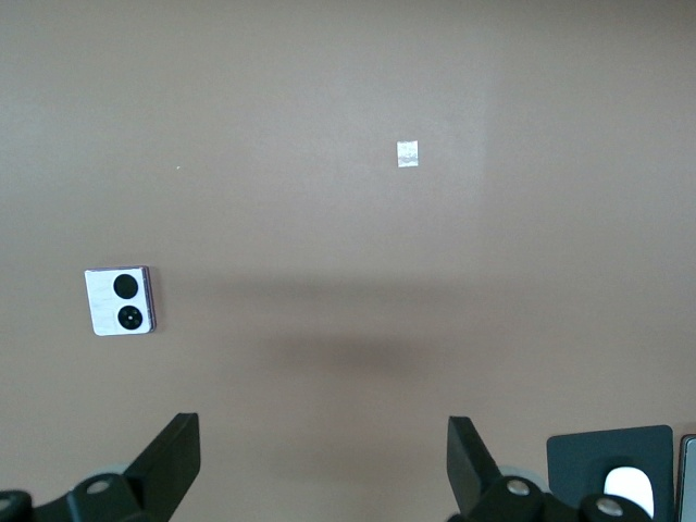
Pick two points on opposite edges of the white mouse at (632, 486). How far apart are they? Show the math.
Real size: about 6.3 cm
Opposite edges: (608, 474), (653, 497)
Size in the image = sqrt((653 - 608)^2 + (497 - 474)^2) = 51 px
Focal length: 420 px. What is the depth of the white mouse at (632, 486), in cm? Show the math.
Distance from the camera = focal length * real size / size in the image = 420 * 6.3 / 51 = 51.9 cm
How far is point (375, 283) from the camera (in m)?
0.526
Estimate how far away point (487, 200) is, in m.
0.508
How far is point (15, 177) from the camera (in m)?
0.517
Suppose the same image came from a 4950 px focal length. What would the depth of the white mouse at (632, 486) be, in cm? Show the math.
Distance from the camera = focal length * real size / size in the image = 4950 * 6.3 / 51 = 611.5 cm
